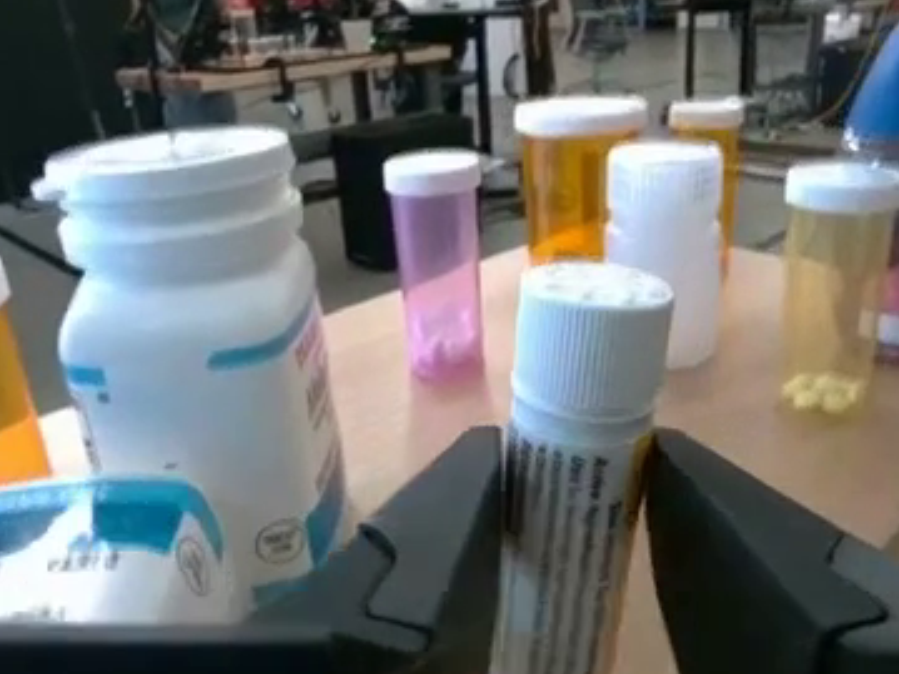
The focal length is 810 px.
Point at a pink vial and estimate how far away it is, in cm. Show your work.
Location: (436, 256)
Opposite edges: (399, 265), (479, 265)
Size in pixels = 479 − 399 = 80 px
Actual size ≈ 2.3 cm
Distance = focal length × actual size ÷ size in pixels = 810 × 2.3 ÷ 80 = 23.3 cm
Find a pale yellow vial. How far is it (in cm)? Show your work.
Location: (835, 284)
Opposite edges: (838, 415), (846, 159)
Size in pixels = √((846 − 838)² + (415 − 159)²) = 256 px
Actual size ≈ 6.4 cm
Distance = focal length × actual size ÷ size in pixels = 810 × 6.4 ÷ 256 = 20.2 cm
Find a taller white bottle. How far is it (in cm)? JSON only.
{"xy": [196, 359], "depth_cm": 12.9}
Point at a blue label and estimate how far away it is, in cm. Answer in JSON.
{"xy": [21, 559], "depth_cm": 10.3}
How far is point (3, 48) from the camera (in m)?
3.807
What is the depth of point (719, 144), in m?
0.293
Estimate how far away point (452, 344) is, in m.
0.237
